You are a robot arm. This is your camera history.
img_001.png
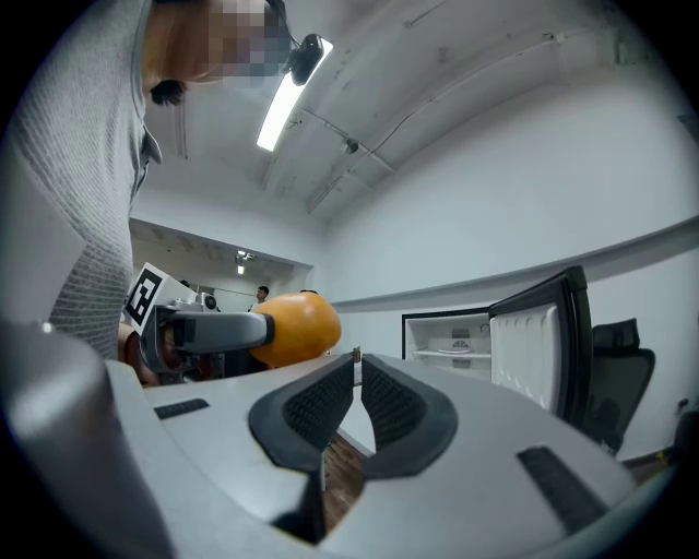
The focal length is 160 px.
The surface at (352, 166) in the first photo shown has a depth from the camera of 1.98 m.
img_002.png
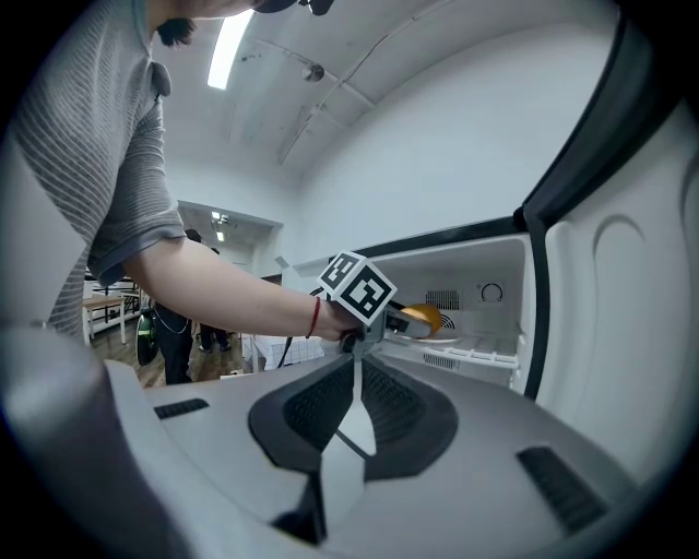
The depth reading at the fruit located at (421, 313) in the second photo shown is 0.28 m.
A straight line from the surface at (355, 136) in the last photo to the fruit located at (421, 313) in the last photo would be 2.09 m long.
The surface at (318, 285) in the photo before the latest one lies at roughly 2.81 m from the camera.
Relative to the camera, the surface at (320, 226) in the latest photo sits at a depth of 1.88 m.
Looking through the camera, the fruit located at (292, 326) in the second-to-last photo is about 0.11 m away.
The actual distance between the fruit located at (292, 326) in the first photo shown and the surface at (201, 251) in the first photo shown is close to 6.34 m.
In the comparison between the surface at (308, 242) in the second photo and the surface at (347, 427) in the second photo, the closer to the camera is the surface at (347, 427) in the second photo.
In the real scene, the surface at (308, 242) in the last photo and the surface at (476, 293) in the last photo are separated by 2.00 m, point to point.
